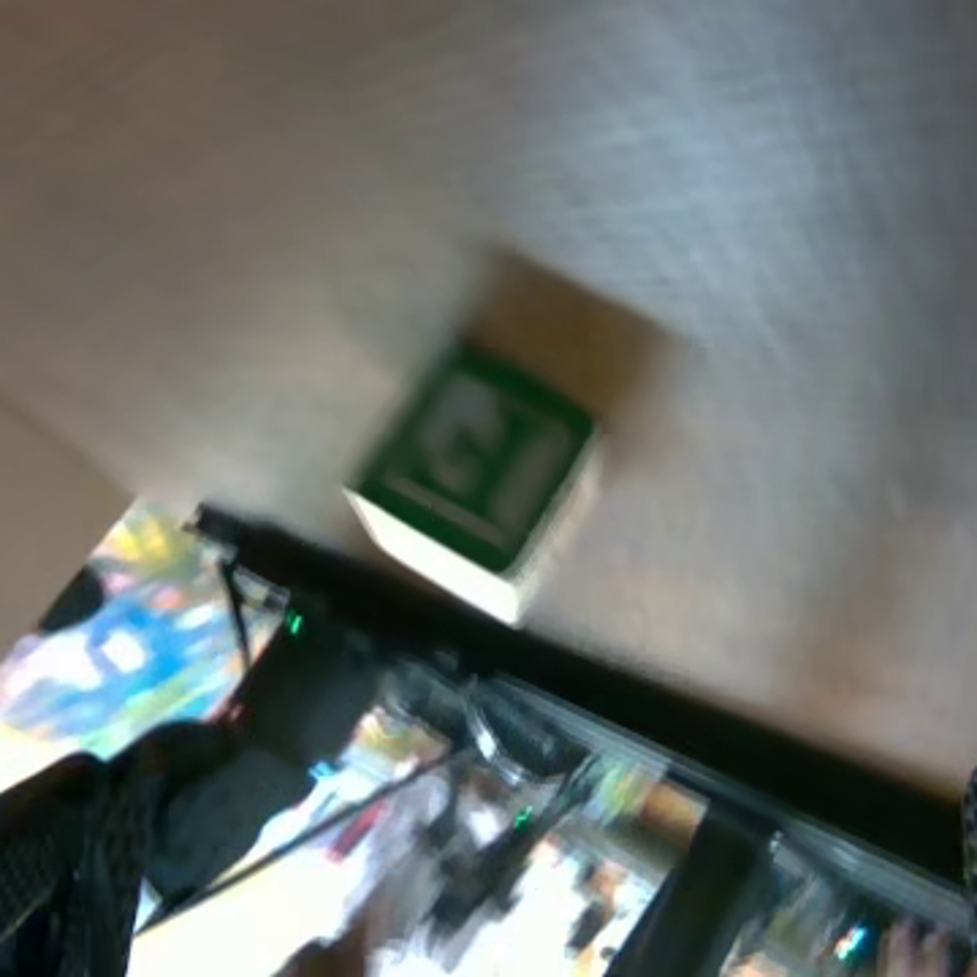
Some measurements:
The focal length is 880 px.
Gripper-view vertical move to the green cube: up
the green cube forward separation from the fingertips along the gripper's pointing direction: 4 centimeters
